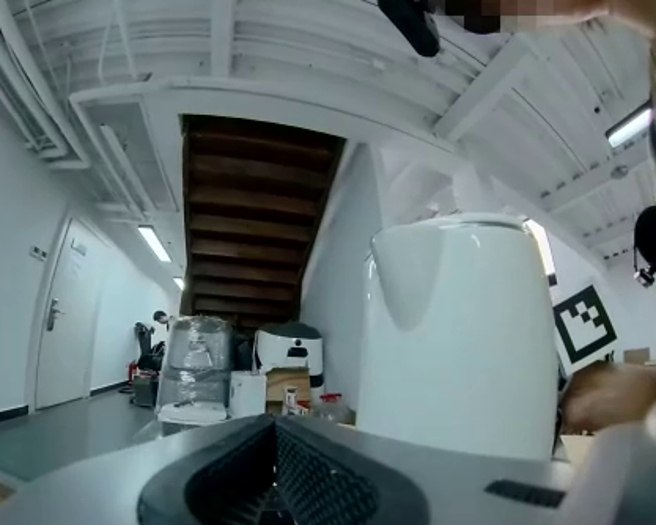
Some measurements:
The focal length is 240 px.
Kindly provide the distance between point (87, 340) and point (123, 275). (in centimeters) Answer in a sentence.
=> Point (87, 340) and point (123, 275) are 129.6 cm apart.
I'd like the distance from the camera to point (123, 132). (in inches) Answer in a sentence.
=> The depth of point (123, 132) is 60.0 in.
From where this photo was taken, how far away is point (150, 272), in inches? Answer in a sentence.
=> Point (150, 272) has a depth from the camera of 154.2 in.
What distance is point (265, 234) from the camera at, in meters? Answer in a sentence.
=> From where the picture was taken, point (265, 234) is about 2.229 m away.
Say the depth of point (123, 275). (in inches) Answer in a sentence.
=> Point (123, 275) is at a depth of 114.4 in.
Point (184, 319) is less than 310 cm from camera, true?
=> yes
